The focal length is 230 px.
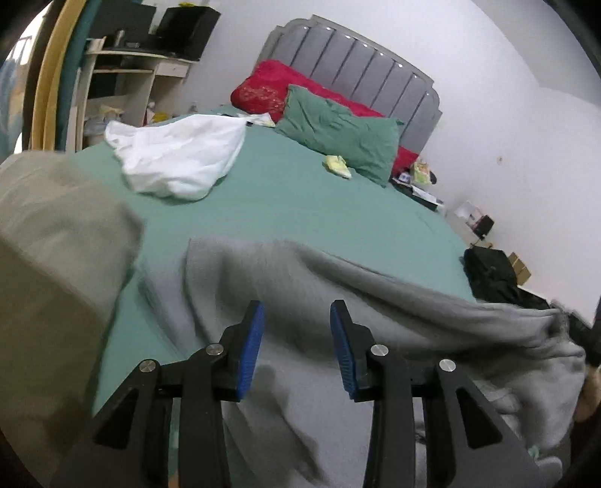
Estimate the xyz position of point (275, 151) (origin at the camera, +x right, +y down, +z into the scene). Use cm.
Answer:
(-7.3, -32.2, 74.1)

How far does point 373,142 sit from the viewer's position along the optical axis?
0.994 meters

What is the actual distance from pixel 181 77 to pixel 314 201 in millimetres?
1546

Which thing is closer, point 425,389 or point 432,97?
point 425,389

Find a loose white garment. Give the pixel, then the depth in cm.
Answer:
(177, 158), 32.5 cm

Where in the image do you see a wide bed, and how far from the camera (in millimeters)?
(301, 210), 471 millimeters

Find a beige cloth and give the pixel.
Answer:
[53, 240]

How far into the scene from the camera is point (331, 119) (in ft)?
3.364

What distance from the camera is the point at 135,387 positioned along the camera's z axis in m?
0.051

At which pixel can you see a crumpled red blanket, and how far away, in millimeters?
(263, 90), 1070 millimeters

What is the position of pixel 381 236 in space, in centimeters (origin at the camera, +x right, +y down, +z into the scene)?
(21.2, -2.4, 55.1)

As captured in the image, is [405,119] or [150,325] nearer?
[150,325]

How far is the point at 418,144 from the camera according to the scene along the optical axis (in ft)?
5.298

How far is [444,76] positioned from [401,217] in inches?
65.64

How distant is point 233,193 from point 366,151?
0.824 m

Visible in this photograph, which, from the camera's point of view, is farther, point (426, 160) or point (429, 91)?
point (426, 160)

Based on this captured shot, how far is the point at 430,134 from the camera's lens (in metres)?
1.596

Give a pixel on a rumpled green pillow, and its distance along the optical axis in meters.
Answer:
(338, 131), 1.012 meters

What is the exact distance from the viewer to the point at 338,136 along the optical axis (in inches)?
39.79

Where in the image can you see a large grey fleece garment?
[338, 285]

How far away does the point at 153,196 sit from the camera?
0.307 meters

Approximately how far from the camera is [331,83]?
138.1 cm

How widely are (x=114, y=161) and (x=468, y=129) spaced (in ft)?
8.099
